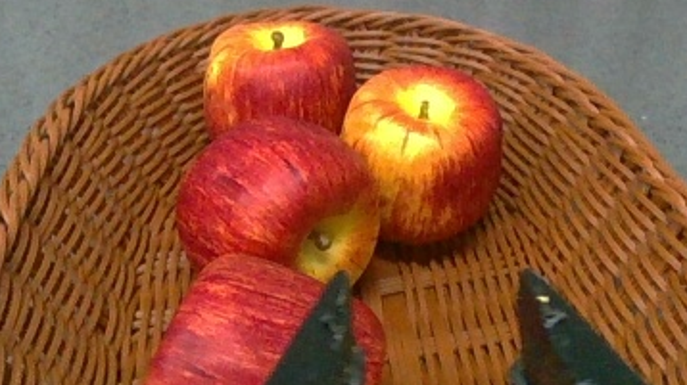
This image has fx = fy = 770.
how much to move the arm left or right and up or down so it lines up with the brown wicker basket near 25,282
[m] 0.11 m to the left, then 0.10 m down
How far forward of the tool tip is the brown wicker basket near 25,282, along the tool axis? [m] 0.11 m
